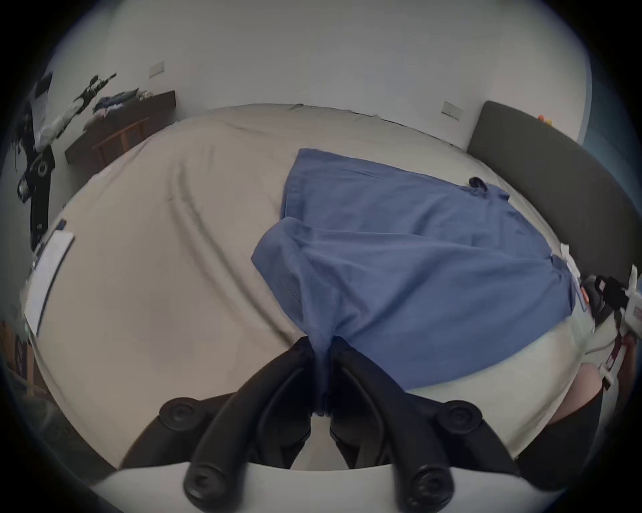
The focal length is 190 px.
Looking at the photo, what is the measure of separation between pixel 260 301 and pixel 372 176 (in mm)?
265

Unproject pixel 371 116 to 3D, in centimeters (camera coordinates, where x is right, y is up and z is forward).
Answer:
(32.2, 90.1, 97.3)

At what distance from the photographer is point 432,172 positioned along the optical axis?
375mm

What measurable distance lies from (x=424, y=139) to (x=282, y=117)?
2.360 feet

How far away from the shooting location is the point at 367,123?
72.6 centimetres

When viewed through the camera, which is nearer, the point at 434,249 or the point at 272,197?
the point at 434,249

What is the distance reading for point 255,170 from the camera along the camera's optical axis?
10.21 inches

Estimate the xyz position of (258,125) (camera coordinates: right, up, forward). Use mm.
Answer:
(-198, 422, 490)

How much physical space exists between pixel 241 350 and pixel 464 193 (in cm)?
47.5

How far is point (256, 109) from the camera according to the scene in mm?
761

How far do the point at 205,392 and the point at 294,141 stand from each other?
451mm

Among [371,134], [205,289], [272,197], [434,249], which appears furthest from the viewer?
[371,134]

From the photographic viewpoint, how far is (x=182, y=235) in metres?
0.162

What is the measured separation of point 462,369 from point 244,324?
186 mm

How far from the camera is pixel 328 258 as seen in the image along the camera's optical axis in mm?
162

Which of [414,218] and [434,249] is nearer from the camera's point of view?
[434,249]

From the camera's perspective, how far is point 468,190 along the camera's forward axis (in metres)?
0.350

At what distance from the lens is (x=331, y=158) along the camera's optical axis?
0.315m

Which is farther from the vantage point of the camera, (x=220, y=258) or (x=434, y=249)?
(x=434, y=249)

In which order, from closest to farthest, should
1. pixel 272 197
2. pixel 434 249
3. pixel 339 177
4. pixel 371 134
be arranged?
1. pixel 434 249
2. pixel 272 197
3. pixel 339 177
4. pixel 371 134

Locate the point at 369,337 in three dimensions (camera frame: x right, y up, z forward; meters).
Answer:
(0.037, -0.061, 0.133)

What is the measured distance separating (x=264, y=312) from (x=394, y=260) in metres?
0.123

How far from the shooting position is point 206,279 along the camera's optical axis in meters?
0.137
